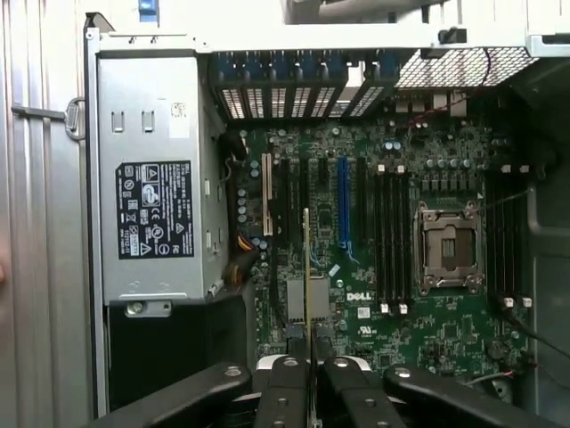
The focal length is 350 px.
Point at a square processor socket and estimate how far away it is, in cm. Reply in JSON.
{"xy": [448, 240], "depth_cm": 38.2}
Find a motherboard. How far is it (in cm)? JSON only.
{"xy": [414, 204], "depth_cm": 38.4}
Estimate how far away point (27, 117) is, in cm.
38.7
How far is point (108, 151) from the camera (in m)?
0.231
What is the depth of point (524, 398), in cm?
39.5
